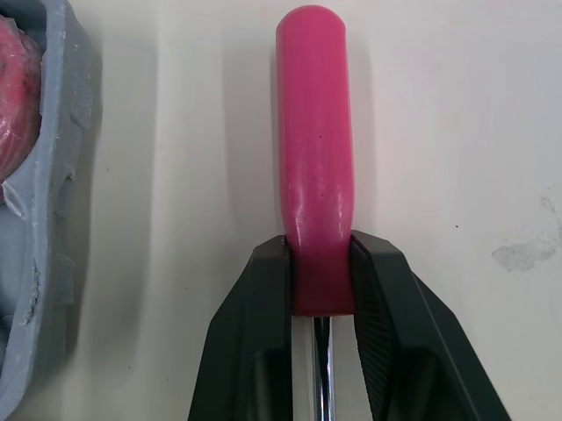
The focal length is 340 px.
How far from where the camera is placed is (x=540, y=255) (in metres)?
0.10

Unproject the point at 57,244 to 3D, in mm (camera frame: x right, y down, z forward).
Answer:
(-59, 9, 91)

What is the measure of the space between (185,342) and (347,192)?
0.06 metres

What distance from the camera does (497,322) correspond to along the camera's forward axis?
0.322ft

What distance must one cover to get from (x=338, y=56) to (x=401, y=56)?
0.098 feet

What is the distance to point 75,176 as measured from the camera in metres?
0.10

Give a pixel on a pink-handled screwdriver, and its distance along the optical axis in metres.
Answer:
[317, 174], 0.091 metres

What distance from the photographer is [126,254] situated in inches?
4.05

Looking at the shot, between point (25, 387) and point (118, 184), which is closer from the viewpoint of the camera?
point (25, 387)

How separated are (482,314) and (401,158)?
0.168ft

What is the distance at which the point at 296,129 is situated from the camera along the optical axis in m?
0.09

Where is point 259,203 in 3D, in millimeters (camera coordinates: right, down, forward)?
(-6, -2, 104)

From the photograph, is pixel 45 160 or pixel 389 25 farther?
pixel 389 25

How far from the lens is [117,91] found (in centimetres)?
11.4

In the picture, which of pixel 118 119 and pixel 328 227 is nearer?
pixel 328 227

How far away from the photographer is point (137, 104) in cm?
11.3

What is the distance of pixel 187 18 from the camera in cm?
12.0

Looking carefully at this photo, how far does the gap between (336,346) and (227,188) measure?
0.182 feet
